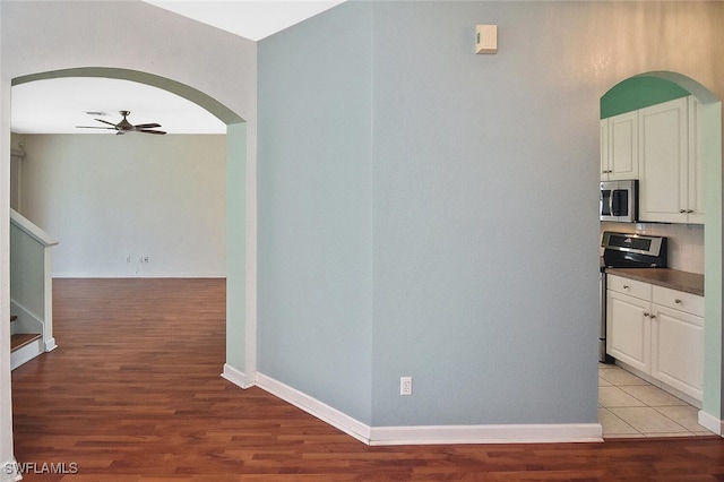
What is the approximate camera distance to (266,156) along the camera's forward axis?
11.4 ft

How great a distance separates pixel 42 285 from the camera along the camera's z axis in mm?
4488

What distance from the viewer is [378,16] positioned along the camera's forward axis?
265cm

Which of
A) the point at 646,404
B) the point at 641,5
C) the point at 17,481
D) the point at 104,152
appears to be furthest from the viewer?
the point at 104,152

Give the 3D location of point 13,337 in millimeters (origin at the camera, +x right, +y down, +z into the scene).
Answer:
(-3217, 892, 4297)

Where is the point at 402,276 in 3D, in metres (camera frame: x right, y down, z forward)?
(0.23, 0.21, 2.69)

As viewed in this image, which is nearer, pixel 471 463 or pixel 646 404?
pixel 471 463

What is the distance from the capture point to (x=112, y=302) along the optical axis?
21.6 ft

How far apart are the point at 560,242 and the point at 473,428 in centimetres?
120

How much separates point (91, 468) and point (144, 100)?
4.66m

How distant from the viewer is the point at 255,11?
300 cm

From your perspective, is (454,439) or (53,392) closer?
(454,439)

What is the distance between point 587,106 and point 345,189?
58.8 inches

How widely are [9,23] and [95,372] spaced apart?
275 centimetres

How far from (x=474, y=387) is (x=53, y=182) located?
29.4 feet

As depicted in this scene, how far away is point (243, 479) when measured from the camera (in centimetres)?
237

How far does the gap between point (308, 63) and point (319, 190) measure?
86 cm

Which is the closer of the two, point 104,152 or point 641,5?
point 641,5

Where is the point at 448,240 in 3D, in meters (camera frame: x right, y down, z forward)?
(0.50, 0.00, 2.70)

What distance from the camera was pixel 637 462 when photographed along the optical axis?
8.29ft

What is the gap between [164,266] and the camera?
346 inches

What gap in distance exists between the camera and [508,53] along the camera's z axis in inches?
105

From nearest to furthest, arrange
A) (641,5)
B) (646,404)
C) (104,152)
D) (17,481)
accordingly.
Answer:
1. (17,481)
2. (641,5)
3. (646,404)
4. (104,152)
